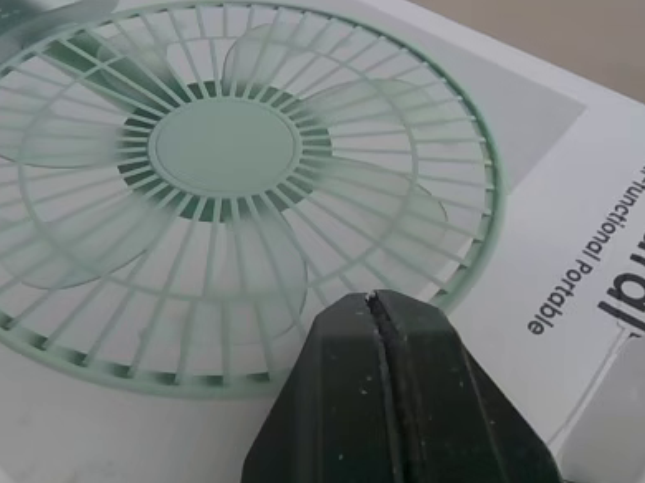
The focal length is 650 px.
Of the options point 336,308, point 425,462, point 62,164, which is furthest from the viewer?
point 62,164

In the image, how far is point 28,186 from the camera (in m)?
0.122

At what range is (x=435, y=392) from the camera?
67 mm

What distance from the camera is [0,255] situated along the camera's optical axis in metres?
0.112

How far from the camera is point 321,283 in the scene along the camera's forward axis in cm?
11.0

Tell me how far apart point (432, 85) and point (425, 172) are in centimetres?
2.8

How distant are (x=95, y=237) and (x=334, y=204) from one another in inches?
1.75

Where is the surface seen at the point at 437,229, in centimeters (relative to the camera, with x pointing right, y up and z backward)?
(2.1, 0.2, -12.2)

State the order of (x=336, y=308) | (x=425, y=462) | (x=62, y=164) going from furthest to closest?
1. (x=62, y=164)
2. (x=336, y=308)
3. (x=425, y=462)

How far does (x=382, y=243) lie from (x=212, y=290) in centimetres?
3.2

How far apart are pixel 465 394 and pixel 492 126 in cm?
8.6

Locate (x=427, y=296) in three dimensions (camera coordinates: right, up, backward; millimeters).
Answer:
(18, -9, -109)

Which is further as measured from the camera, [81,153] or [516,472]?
[81,153]

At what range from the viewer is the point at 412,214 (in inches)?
4.88

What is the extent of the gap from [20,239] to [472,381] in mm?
83

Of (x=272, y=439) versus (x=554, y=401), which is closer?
(x=272, y=439)

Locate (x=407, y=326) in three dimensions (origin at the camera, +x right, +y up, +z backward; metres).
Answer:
(0.011, -0.011, -0.082)

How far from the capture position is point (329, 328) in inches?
3.29

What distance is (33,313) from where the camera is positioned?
0.343 feet

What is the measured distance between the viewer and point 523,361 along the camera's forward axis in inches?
4.02

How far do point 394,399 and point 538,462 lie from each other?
0.016 metres

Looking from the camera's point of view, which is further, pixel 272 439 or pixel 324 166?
pixel 324 166

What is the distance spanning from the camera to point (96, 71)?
0.143 metres
